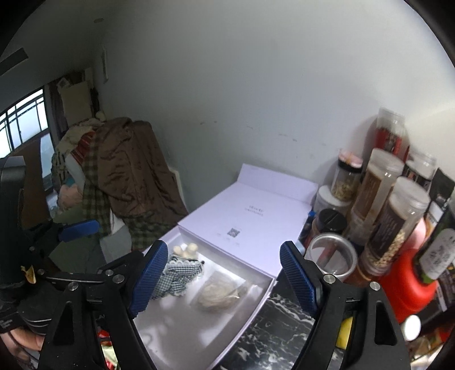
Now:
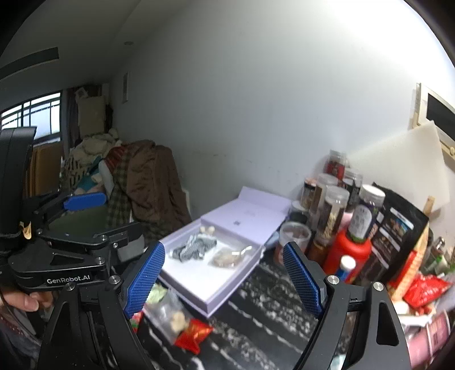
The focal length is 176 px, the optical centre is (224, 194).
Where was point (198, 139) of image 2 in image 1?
[180, 105]
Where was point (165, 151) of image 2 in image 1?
[142, 127]
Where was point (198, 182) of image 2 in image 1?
[187, 159]
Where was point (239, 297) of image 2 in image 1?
[236, 359]
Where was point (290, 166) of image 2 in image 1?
[314, 132]
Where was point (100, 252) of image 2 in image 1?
on the gripper
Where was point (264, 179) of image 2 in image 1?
[274, 152]
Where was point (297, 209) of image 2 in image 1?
[327, 201]
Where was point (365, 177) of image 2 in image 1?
[425, 157]
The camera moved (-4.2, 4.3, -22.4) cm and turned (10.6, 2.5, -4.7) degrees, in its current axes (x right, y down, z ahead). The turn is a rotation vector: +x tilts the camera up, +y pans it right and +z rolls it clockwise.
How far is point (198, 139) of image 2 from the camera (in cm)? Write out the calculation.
In image 1: (180, 105)
Lens distortion: too large to triangulate
Depth ≈ 89.3 cm
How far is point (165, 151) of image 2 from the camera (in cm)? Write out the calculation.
In image 1: (142, 127)
Lens distortion: too large to triangulate
Depth ≈ 97.7 cm
